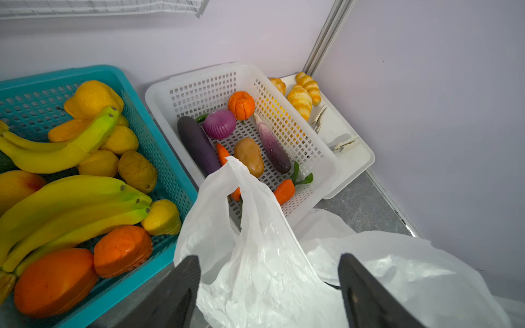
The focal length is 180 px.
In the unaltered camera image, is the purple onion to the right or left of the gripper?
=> left
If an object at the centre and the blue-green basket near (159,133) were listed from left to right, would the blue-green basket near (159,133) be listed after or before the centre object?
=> before
